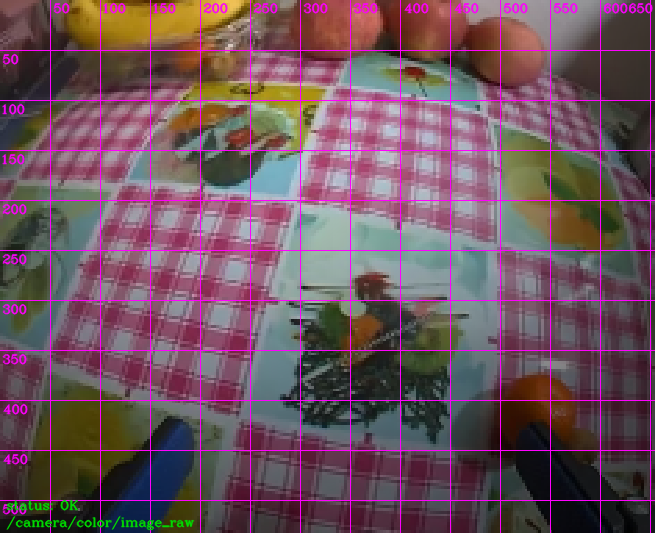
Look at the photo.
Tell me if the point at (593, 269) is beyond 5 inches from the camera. Yes.
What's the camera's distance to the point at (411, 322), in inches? 7.6
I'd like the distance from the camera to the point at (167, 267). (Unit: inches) 8.1
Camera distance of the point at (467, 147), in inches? 9.9
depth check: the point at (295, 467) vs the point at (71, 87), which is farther point at (71, 87)
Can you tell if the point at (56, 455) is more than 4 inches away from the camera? Yes.
